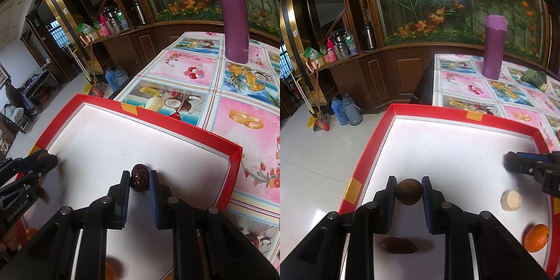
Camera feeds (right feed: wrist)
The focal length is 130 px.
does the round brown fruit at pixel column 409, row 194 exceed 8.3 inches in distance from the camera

No

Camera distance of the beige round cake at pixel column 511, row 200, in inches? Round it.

About 4 inches

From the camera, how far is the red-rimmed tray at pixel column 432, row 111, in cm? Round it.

About 19 centimetres

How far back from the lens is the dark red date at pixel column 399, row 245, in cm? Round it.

About 9 centimetres

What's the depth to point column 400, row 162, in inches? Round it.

About 6 inches

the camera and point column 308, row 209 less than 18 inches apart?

No

